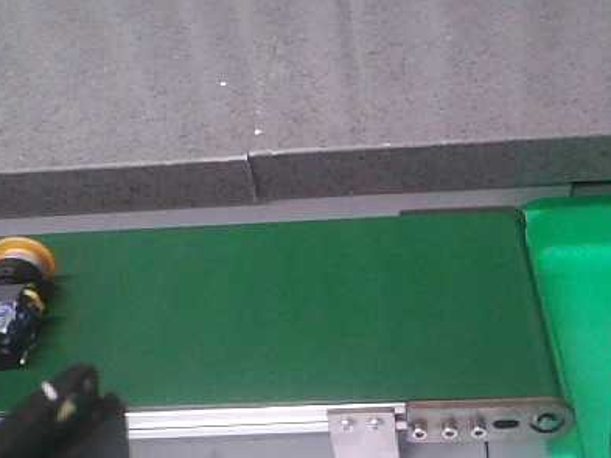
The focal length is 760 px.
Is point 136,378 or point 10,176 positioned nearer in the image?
point 136,378

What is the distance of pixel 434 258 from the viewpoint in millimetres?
458

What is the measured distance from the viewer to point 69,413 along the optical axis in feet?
0.33

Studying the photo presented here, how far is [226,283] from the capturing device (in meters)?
0.47

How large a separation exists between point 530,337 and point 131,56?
17.51 inches

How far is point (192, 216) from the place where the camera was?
56.2 centimetres

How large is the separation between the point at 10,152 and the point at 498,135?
0.35 meters

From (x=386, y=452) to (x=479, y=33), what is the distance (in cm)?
38.5

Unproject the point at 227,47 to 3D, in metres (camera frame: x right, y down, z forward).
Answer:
(-0.069, -0.161, 0.678)

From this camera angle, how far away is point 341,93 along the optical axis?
0.58 m

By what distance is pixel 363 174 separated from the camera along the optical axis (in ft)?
1.74

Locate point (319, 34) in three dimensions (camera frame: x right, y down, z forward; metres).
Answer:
(0.012, -0.173, 0.676)

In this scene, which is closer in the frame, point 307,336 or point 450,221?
point 307,336

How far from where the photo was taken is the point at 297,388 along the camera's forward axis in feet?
1.30

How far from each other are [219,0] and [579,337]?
489mm

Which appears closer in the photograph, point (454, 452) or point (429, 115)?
point (454, 452)

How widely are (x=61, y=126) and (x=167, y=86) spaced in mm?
89

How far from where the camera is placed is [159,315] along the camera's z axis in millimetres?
452

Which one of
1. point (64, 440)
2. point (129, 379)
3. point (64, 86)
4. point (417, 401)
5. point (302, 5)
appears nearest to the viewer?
point (64, 440)

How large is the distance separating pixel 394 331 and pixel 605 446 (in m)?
0.14

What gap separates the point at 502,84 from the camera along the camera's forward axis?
563 mm

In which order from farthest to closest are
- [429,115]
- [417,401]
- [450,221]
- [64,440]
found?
1. [429,115]
2. [450,221]
3. [417,401]
4. [64,440]

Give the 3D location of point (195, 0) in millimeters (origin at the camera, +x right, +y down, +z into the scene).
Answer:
(-111, -231, 777)
